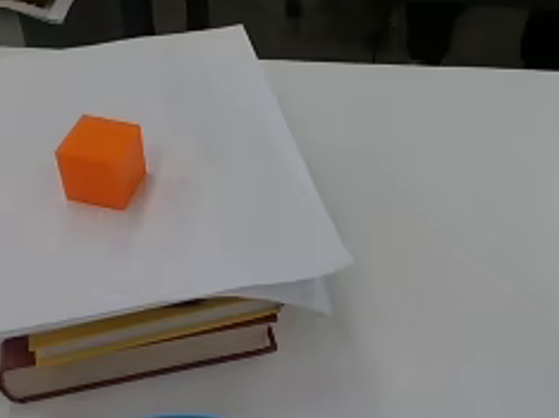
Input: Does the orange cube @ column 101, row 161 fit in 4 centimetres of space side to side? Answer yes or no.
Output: no
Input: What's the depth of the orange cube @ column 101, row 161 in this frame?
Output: 43.5 centimetres
